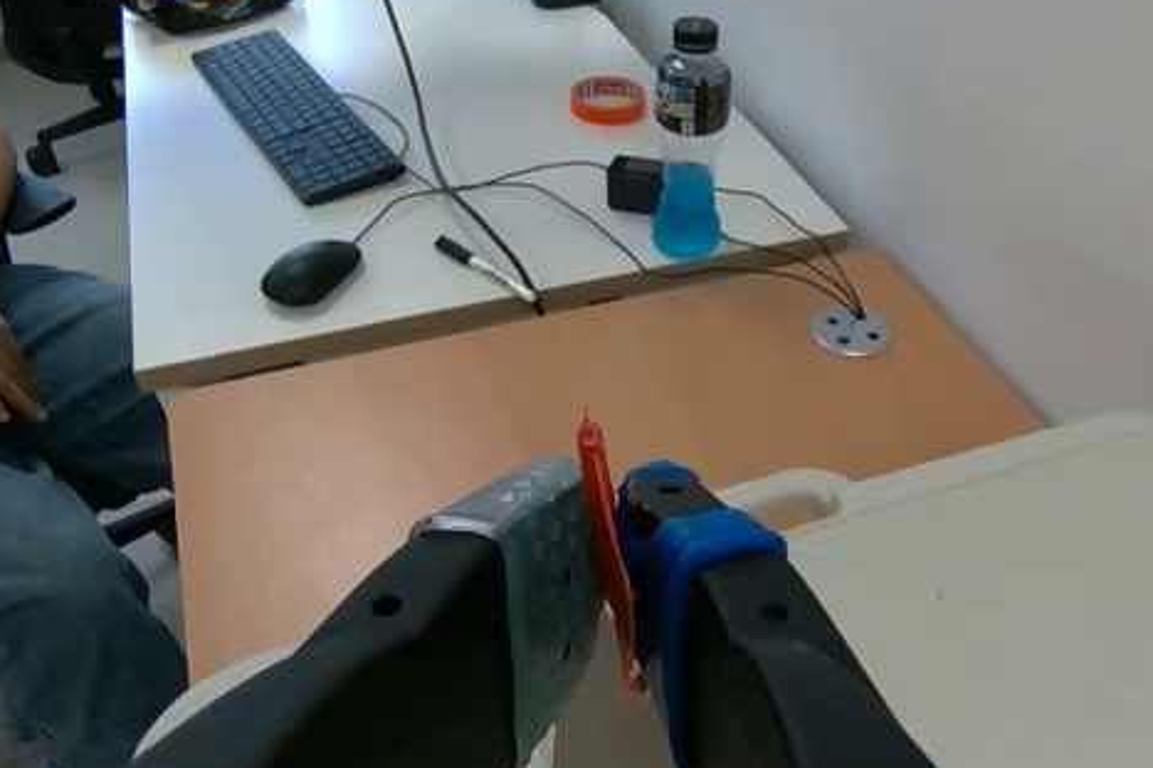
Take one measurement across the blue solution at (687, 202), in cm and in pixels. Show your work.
Actual size ≈ 9.1 cm
Edge pixels: (687, 164), (687, 258)
Size in pixels = 258 - 164 = 94 px
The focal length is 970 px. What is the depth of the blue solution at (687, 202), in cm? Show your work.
Distance from the camera = focal length · actual size / size in pixels = 970 · 9.1 / 94 = 93.9 cm
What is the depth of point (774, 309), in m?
0.934
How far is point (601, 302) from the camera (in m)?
0.951
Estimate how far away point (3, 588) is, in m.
0.876
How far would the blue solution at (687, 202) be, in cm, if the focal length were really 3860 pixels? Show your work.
Distance from the camera = focal length · actual size / size in pixels = 3860 · 9.1 / 94 = 373.7 cm
